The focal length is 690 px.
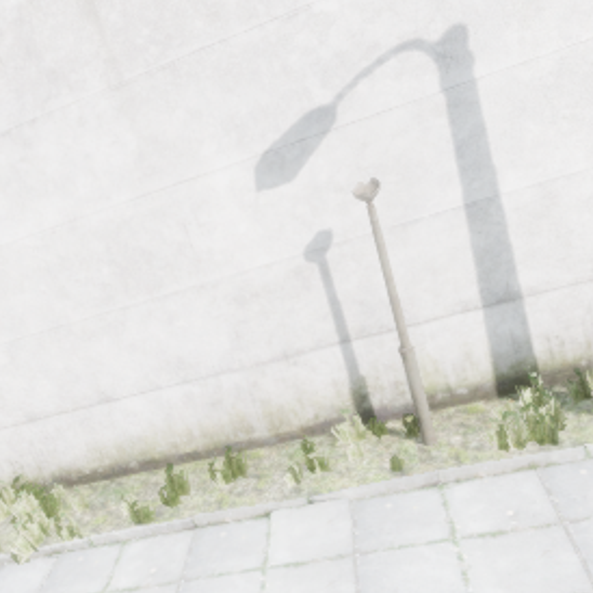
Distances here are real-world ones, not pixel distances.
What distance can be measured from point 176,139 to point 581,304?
5.38m

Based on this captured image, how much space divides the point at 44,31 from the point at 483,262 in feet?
19.9

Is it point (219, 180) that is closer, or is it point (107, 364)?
point (219, 180)

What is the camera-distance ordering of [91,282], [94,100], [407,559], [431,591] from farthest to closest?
1. [91,282]
2. [94,100]
3. [407,559]
4. [431,591]

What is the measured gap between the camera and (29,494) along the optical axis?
10226mm

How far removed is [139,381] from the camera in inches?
388

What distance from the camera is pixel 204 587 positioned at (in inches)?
287

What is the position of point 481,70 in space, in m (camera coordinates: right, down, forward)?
(1.93, -2.43, 8.55)

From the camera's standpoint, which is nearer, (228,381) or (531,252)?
(531,252)

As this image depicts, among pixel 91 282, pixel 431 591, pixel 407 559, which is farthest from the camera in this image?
pixel 91 282

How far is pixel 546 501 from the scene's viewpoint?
742 cm

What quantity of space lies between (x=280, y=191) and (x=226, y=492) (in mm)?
3997

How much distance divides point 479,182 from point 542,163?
2.23 feet

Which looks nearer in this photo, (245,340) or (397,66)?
(397,66)

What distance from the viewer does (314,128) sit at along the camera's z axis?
8757 mm

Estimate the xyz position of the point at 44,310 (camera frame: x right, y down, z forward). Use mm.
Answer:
(-3657, 206, 9558)

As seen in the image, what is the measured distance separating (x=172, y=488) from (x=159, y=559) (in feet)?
4.26

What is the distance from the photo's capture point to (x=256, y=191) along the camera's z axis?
8994 millimetres

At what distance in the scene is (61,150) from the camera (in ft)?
29.2

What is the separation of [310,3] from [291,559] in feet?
20.3

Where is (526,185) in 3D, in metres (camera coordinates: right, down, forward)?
(2.56, -1.22, 8.91)

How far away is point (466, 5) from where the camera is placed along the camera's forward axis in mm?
8365

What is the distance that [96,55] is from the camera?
855cm
